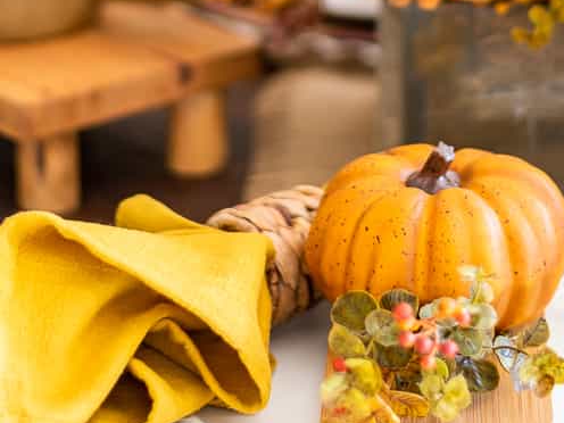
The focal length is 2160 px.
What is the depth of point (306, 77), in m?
1.350
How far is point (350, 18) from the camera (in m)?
1.315
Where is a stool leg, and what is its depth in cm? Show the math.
Position in the image: (198, 135)
Edge pixels: (191, 176), (206, 91)
Size in pixels = sqrt((206 - 191)^2 + (176 - 91)^2) = 86 px
True size ≈ 4.8 cm
Depth = focal length * true size / size in pixels = 2160 * 4.8 / 86 = 120.6 cm
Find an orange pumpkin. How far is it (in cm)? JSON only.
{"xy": [444, 227], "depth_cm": 86.7}
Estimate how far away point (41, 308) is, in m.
0.853
